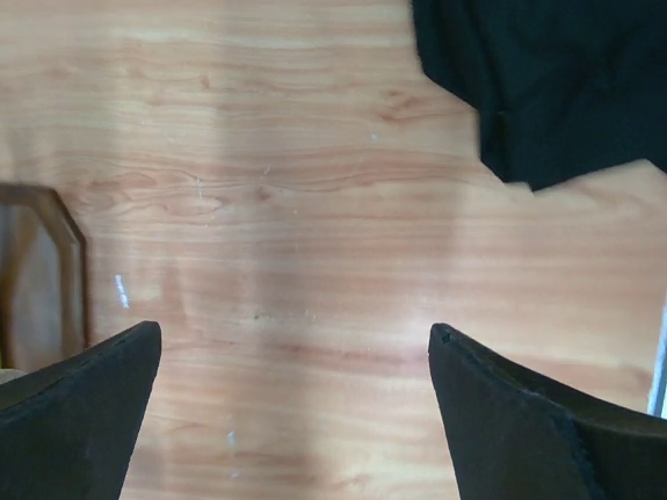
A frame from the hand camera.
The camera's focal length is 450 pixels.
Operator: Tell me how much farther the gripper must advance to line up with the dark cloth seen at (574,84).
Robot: 152 millimeters ahead.
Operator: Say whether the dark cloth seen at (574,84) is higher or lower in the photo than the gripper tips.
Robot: In the photo, the dark cloth seen at (574,84) appears higher than the gripper tips.
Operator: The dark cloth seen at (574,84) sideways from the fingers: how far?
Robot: Probably 147 millimeters to the right.
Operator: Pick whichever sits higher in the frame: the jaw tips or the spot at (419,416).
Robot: In the frame, the jaw tips appear higher than the spot at (419,416).
